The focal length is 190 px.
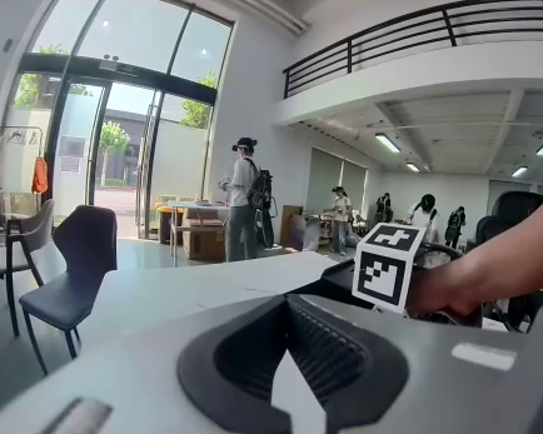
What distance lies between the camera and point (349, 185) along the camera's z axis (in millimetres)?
5531

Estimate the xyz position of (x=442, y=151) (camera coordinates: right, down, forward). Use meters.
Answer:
(4.277, -1.599, 3.521)

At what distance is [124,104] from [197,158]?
1555mm

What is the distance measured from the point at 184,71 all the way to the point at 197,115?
861mm

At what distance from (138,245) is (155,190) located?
3.119 feet

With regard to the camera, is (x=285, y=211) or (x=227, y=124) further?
(x=285, y=211)

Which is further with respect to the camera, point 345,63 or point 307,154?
point 307,154

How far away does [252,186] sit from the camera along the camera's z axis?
2.021m

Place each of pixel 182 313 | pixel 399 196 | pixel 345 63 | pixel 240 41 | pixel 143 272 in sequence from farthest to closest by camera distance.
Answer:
pixel 399 196 → pixel 240 41 → pixel 345 63 → pixel 143 272 → pixel 182 313

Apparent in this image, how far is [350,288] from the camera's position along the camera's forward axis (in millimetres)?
348

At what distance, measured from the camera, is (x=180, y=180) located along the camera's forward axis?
10.363ft

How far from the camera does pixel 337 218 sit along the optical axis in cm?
388.8

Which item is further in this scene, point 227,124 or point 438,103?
point 227,124

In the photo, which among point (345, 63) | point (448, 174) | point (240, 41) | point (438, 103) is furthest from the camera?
point (448, 174)

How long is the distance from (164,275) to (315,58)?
416.6 centimetres

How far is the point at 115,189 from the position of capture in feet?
8.621

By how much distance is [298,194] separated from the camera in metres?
4.373

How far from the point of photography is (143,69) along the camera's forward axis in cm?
229.7

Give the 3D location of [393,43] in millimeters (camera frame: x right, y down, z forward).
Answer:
(1692, -2468, 1735)

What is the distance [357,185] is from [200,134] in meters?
4.849

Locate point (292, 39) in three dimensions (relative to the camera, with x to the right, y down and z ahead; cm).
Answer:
(40.9, -418.4, 338.0)

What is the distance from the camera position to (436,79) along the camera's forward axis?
129.9cm

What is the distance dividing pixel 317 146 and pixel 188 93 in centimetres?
311.5
